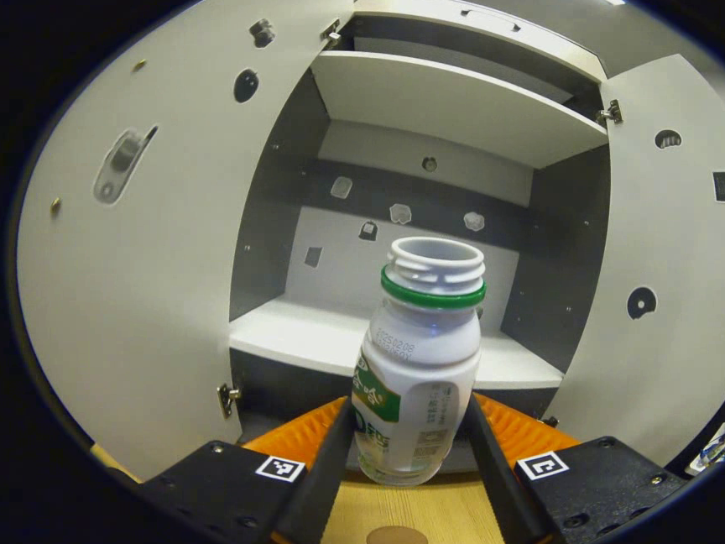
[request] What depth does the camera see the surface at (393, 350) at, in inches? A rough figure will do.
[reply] approx. 3 inches
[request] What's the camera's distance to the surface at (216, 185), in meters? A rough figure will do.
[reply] approx. 0.20 meters
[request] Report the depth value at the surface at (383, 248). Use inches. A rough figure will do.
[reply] approx. 22 inches
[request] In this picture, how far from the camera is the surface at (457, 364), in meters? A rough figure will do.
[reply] approx. 0.08 meters
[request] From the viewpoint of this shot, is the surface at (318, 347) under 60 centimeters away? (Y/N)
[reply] Y
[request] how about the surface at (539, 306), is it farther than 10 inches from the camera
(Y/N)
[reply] Y
